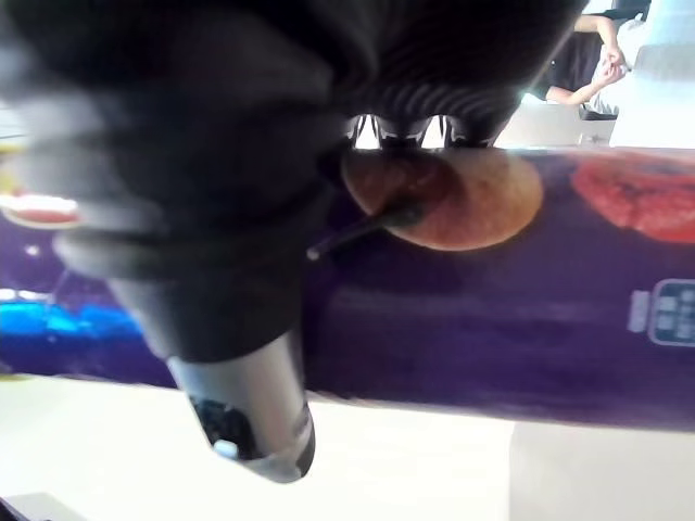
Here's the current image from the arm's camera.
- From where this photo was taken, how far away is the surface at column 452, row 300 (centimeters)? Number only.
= 7.3
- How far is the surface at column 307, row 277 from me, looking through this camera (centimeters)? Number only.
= 7.8
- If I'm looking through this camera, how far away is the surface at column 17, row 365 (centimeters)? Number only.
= 9.4
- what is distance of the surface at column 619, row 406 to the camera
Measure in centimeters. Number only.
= 7.4
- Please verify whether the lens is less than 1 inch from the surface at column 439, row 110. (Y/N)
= N
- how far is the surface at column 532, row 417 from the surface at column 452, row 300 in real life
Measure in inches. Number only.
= 1.4
